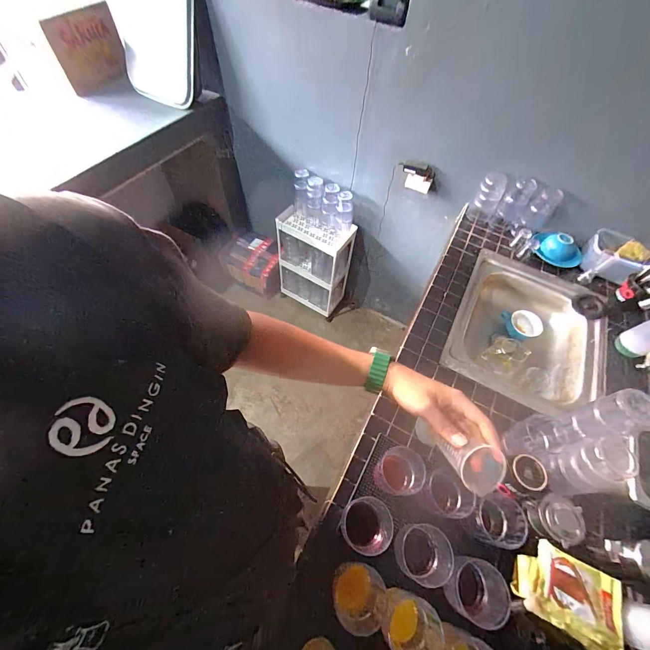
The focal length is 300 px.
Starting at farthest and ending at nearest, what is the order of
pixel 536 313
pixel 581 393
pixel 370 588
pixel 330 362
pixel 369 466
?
pixel 536 313 > pixel 581 393 > pixel 369 466 > pixel 370 588 > pixel 330 362

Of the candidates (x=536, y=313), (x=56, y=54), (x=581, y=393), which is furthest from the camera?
(x=56, y=54)

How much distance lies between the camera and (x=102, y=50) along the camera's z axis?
132.1 cm

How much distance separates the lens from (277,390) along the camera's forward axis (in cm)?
164.5

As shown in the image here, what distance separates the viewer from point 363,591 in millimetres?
524

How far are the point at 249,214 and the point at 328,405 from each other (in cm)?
133.7

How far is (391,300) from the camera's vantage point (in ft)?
6.17

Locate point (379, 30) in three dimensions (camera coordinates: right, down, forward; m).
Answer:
(0.169, -0.917, 0.945)

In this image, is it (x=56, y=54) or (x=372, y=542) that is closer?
(x=372, y=542)

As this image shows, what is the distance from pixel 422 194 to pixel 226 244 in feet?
3.97

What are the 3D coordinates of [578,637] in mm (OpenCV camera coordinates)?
(366, 451, 438)

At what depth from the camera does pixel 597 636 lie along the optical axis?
43.7 cm

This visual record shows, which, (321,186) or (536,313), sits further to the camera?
(321,186)

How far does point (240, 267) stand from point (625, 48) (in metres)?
1.77

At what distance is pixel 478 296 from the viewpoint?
3.429 feet

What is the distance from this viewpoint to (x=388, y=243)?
1.64m

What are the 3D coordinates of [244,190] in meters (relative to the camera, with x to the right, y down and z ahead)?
(-0.493, -0.831, 1.869)

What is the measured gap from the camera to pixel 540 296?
1.02 meters

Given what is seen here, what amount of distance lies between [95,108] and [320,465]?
196.8 cm

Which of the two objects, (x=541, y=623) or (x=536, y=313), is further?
(x=536, y=313)

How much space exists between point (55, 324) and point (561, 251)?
1333 millimetres

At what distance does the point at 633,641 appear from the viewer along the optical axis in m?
0.42

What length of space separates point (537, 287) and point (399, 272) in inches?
30.66
